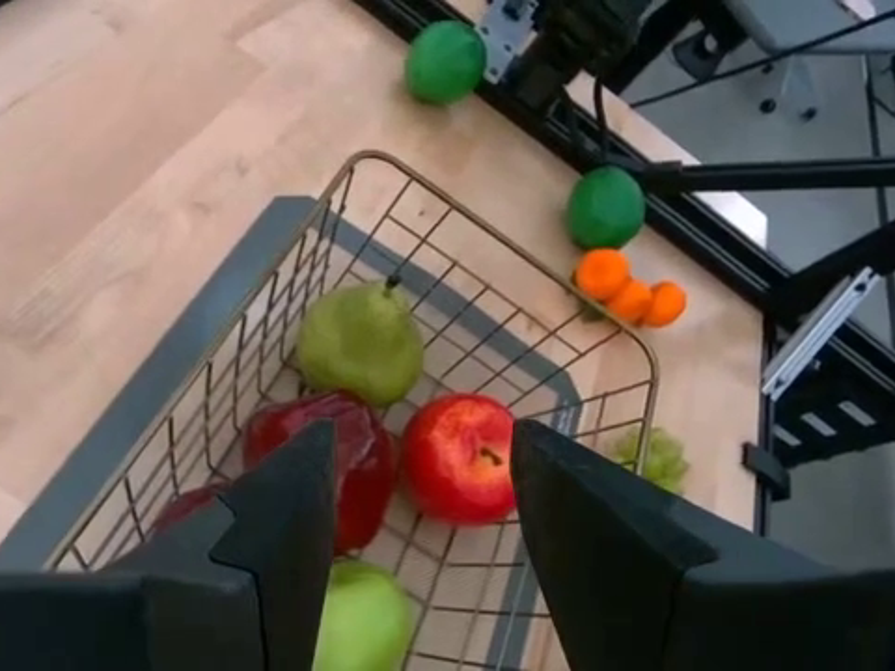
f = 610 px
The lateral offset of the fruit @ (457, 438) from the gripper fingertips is 0.040 m to the right.
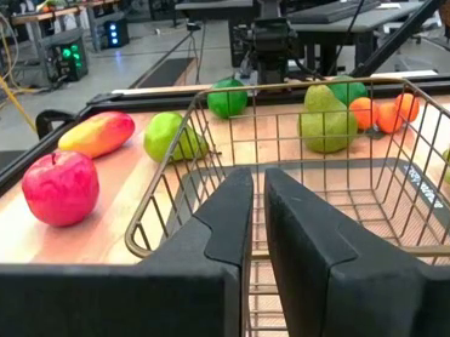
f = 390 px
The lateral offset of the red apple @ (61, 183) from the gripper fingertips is 0.174 m to the left.
